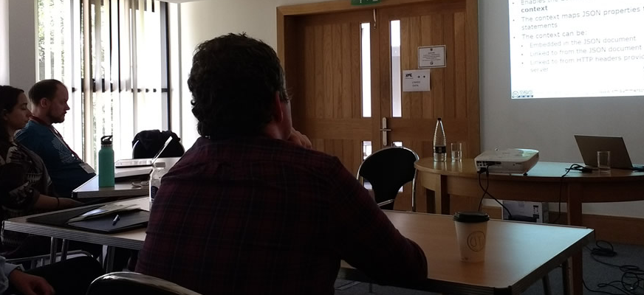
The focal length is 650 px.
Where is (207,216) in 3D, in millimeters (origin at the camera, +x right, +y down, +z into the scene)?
(-213, 129, 1223)

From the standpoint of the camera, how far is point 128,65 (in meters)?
6.33

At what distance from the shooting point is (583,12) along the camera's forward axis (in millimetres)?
4504

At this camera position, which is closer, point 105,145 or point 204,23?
point 105,145

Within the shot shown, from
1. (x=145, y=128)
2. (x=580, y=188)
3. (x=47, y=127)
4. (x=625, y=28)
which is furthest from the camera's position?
(x=145, y=128)

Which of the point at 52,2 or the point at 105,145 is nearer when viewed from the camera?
the point at 105,145

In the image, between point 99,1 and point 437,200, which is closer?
point 437,200

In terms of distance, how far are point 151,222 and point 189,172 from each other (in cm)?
13

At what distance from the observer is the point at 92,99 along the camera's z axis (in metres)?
5.99

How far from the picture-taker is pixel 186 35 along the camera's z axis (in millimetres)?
6807

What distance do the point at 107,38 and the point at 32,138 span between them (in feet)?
9.82

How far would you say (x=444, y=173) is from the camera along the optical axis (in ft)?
9.82

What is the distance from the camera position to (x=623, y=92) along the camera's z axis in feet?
14.5

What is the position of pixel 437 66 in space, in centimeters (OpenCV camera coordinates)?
(95, -67, 528)

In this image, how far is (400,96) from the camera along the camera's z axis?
217 inches

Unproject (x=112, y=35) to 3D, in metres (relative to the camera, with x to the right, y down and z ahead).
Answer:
(-1.98, -1.06, 6.17)

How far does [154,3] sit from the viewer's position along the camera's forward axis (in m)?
6.65

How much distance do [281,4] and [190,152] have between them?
4.85 metres

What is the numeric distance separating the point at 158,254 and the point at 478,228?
2.27 feet

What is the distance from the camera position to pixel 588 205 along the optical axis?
15.4 feet

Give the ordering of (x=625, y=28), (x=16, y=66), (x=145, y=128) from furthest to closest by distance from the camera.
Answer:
1. (x=145, y=128)
2. (x=16, y=66)
3. (x=625, y=28)

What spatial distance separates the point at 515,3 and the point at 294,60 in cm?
217

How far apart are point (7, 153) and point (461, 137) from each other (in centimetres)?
344
